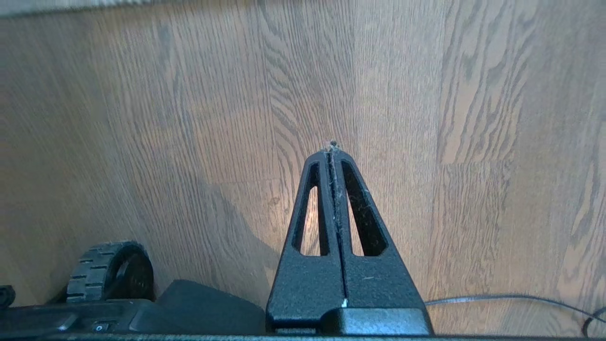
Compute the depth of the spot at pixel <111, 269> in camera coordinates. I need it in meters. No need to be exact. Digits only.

0.44

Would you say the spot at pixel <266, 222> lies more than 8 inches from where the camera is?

Yes.

